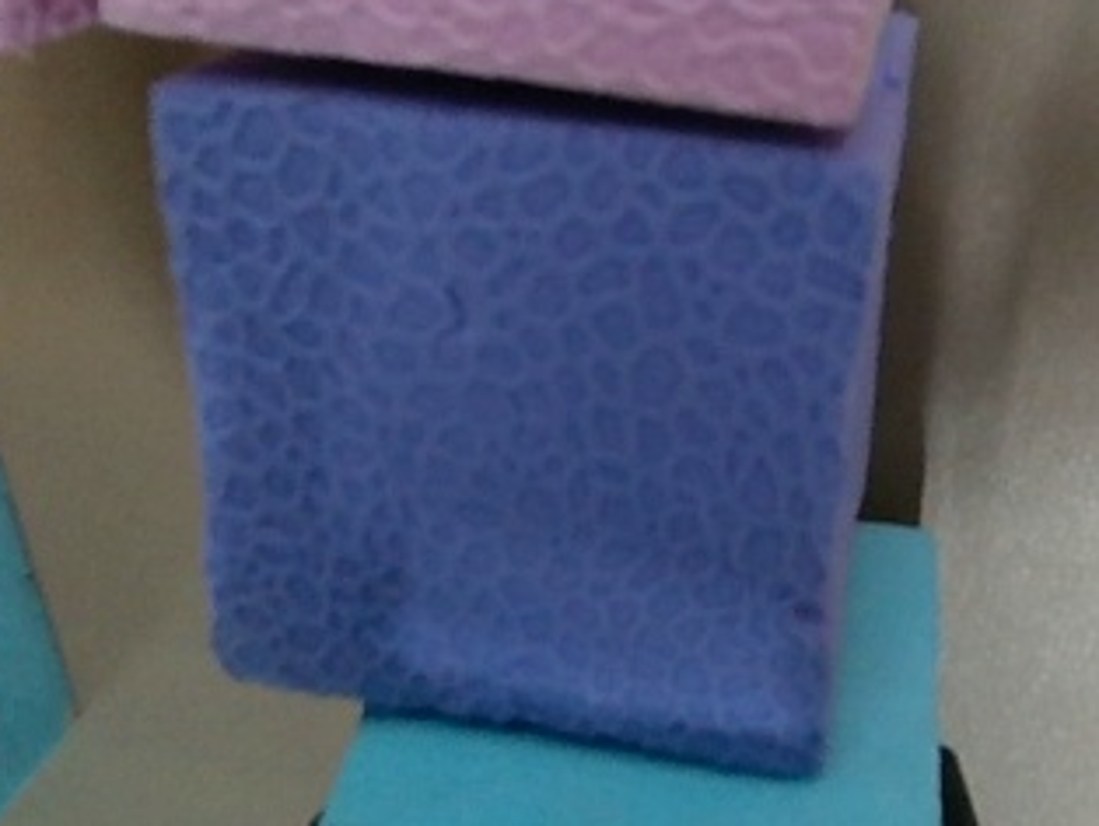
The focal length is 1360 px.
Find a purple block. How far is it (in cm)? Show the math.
Position in the image: (537, 348)
Edges: (205, 436), (869, 394)
Size in the image = sqrt((869 - 205)**2 + (436 - 394)**2) = 665 px
Physical size ~ 5.8 cm
Distance from the camera = focal length * physical size / size in the image = 1360 * 5.8 / 665 = 11.9 cm
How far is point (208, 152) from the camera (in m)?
0.108
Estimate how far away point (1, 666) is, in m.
0.198
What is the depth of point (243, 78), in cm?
10.7
